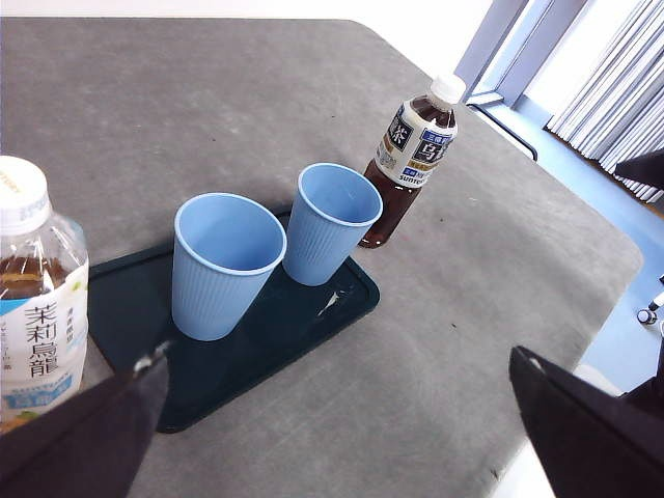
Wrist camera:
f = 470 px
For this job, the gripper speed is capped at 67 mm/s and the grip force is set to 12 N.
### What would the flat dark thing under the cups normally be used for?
It is a tray, normally used for holding or carrying things such as cups.

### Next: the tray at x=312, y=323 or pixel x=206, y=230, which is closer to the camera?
Pixel x=206, y=230

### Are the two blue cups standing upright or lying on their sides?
Both blue cups are standing upright.

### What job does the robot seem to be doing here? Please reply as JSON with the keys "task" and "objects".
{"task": "handling or serving drinks", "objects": ["bottles", "cups", "tray"]}

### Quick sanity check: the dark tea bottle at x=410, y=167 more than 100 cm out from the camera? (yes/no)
No

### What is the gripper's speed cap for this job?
67 mm/s

